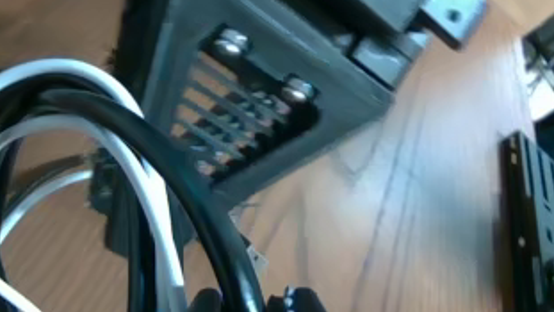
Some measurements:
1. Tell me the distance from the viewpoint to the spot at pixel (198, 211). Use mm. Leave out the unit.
97
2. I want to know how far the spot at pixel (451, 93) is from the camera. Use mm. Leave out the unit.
606
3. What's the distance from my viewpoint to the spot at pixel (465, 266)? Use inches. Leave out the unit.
17.5
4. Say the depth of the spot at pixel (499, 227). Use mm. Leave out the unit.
513
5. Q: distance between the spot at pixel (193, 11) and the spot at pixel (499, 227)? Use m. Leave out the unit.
0.452
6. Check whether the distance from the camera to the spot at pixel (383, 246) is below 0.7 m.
yes
